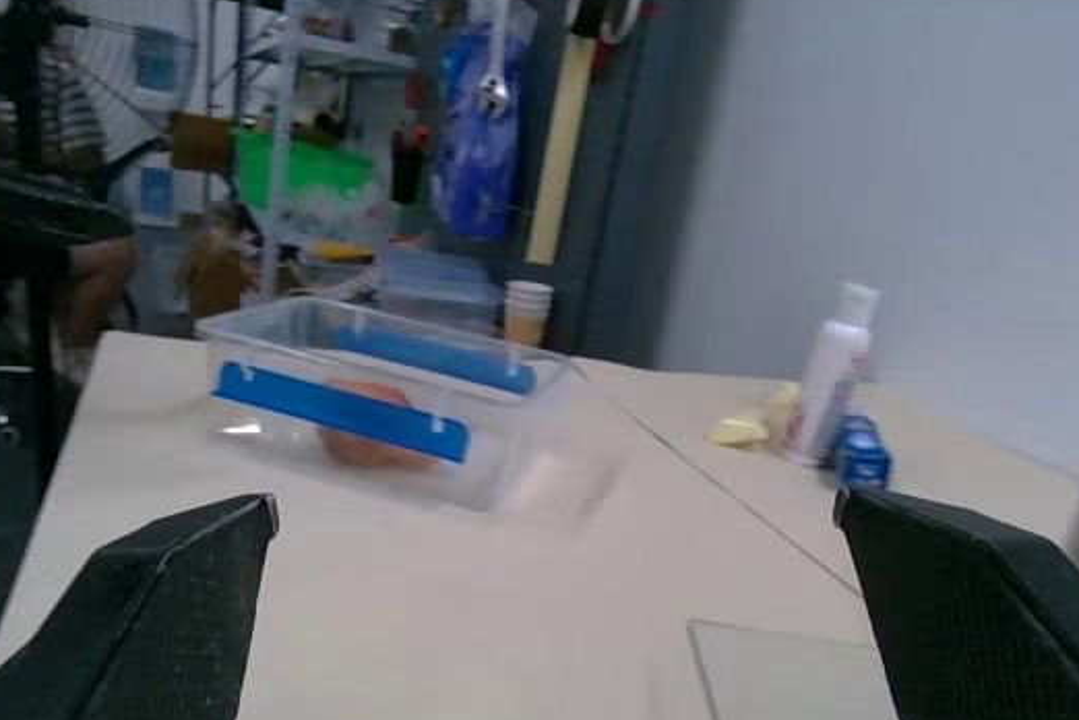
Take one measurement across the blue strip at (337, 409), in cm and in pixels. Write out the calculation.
True span ≈ 14.2 cm
Endpoints: (219, 377), (468, 445)
Apparent span = √((468 - 219)² + (445 - 377)²) = 258 px
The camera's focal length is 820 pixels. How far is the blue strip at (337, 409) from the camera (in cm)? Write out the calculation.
Distance from the camera = focal length · true span / apparent span = 820 · 14.2 / 258 = 45.1 cm
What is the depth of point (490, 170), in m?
1.283
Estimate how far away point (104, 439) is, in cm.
45.0
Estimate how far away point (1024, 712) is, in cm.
6.7
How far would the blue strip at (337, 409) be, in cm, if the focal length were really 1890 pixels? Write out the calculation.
Distance from the camera = focal length · true span / apparent span = 1890 · 14.2 / 258 = 104.0 cm
